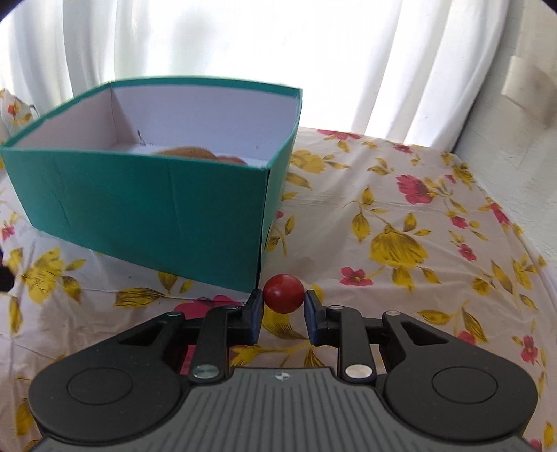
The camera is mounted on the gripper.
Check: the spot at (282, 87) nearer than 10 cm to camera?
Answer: no
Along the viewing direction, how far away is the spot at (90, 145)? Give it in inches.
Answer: 11.0 in.
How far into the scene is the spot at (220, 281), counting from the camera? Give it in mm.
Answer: That's 192 mm.
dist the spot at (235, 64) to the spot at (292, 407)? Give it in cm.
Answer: The distance is about 46.4 cm.
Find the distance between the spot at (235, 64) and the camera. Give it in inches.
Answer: About 14.4 in from the camera.
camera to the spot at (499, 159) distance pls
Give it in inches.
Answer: 14.2 in or so.
